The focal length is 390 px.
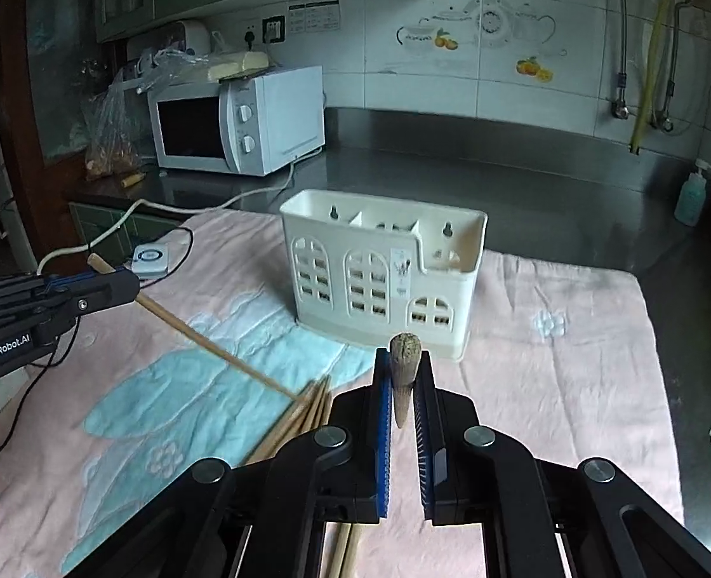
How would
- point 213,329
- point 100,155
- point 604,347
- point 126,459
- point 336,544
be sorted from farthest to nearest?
point 100,155, point 213,329, point 604,347, point 126,459, point 336,544

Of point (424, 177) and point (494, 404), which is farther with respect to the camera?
point (424, 177)

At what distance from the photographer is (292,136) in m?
0.950

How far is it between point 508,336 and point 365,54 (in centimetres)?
92.9

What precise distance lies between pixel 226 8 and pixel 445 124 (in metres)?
0.763

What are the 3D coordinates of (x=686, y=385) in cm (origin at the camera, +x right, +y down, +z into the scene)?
(38.6, 12.5, 33.0)

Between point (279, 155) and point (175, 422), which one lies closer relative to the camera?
point (175, 422)

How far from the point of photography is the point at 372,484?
0.214 ft

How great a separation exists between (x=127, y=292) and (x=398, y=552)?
0.247 m

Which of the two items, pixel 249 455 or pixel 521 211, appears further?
pixel 521 211

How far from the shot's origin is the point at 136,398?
1.184 feet

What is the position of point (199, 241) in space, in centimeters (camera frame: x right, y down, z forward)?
(-27.2, -7.9, 63.4)

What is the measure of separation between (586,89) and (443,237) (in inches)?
31.30

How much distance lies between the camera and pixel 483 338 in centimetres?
41.5

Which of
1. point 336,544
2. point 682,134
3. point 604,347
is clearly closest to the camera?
point 336,544

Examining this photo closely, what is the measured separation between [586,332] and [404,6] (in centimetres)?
94.8

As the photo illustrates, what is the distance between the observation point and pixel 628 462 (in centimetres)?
26.1

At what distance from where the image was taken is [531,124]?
0.905 m

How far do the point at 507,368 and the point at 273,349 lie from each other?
9.84 inches

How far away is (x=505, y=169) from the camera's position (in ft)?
3.116

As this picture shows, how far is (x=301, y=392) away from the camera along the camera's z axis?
1.213 feet

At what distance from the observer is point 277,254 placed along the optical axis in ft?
1.928

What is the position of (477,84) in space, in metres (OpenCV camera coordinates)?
(0.317, -0.548, 0.907)
